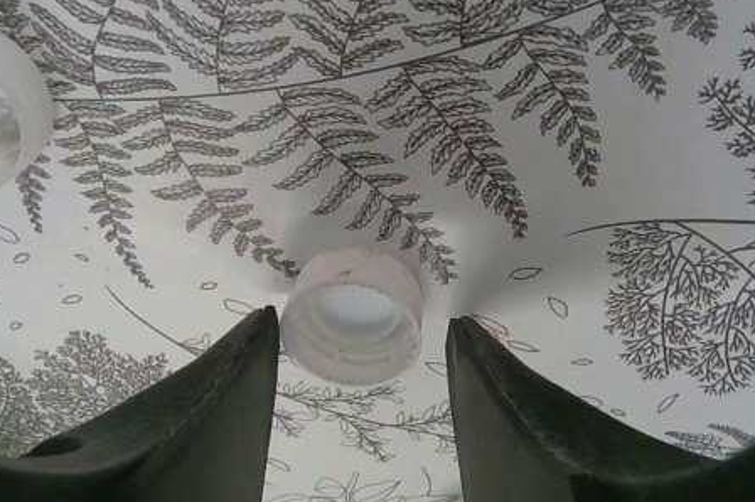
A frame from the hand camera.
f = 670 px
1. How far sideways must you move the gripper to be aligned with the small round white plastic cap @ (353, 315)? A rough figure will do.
2 millimeters to the left.
